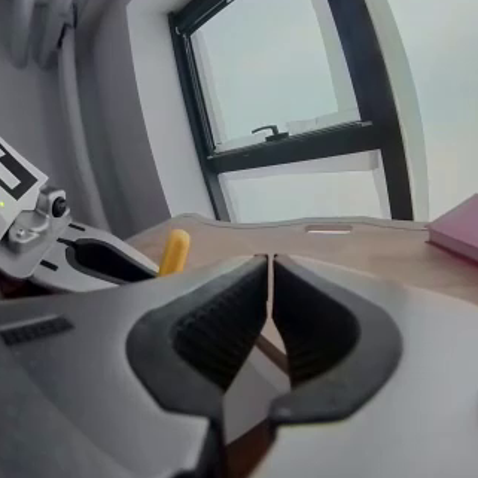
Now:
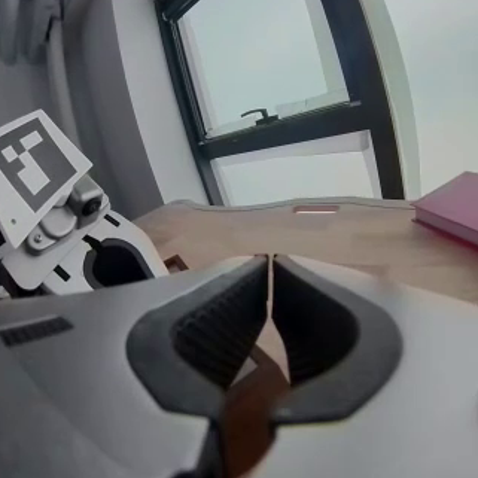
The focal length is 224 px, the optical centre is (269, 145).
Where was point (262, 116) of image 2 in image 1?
[273, 133]
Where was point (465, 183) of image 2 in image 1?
[476, 205]
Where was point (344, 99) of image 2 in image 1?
[355, 118]
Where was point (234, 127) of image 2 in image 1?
[244, 142]
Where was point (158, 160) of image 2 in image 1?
[167, 172]
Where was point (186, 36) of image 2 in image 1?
[199, 51]
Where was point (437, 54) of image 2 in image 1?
[446, 75]
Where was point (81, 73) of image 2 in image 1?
[92, 82]
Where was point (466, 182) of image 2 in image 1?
[477, 204]
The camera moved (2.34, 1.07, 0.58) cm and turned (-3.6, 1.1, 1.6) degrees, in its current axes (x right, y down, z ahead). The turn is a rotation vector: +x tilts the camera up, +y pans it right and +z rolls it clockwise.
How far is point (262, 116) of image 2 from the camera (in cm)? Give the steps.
Same point in image 1: (273, 133)
Lens distortion: small
Corrected for the turn = (273, 133) rotated by (3.6, -1.1, -1.6) degrees = (268, 119)
Parallax in x = 268 - 262 = 6 px, too small to triangulate
Depth by eye ≈ 98.4 cm
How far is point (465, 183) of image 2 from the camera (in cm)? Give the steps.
Same point in image 1: (476, 205)
Lens distortion: too large to triangulate
Depth by eye ≈ 31.9 cm
